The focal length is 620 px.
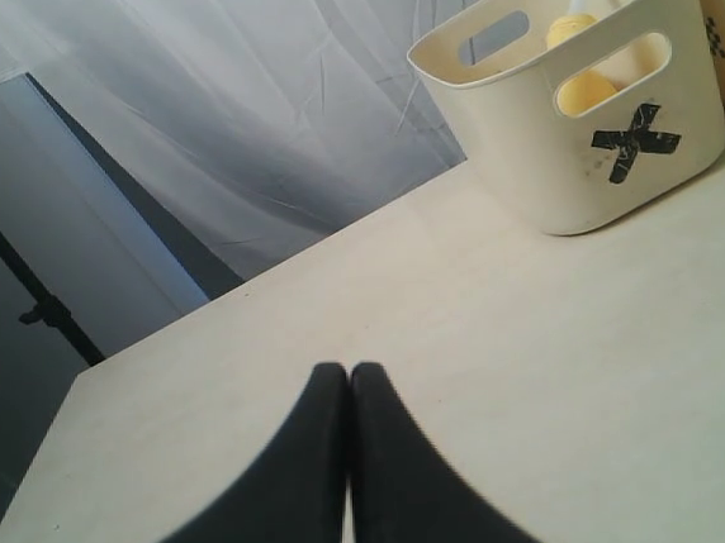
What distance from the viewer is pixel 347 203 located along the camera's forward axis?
0.918 metres

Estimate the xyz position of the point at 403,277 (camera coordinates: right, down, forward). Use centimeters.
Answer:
(3.7, 0.6, 56.0)

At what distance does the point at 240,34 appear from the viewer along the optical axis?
0.768 metres

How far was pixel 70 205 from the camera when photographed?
3.359 ft

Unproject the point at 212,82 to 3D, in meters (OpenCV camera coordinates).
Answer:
(-0.199, -0.251, 0.814)

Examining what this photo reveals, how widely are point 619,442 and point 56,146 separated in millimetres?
918

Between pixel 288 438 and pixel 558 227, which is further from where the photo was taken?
pixel 558 227

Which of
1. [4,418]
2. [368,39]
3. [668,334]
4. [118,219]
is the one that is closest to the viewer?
[668,334]

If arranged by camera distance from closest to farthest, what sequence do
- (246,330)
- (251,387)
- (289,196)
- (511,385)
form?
(511,385) → (251,387) → (246,330) → (289,196)

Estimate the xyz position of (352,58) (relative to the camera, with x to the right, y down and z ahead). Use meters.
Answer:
(-0.012, -0.269, 0.777)

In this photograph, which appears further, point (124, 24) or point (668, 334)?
point (124, 24)

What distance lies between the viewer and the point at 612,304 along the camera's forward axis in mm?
404

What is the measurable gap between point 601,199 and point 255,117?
1.721 feet

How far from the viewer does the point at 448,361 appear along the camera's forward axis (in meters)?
0.440

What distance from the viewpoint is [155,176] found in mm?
942

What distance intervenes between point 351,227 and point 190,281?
1.655 ft

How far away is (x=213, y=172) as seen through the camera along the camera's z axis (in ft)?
3.018

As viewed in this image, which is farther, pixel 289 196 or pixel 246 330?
pixel 289 196

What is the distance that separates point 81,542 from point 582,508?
0.381m

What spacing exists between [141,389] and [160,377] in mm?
23

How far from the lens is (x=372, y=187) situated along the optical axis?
89.2 centimetres

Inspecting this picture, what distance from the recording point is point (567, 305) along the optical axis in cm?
42.4

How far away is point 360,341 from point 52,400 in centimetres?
80.9
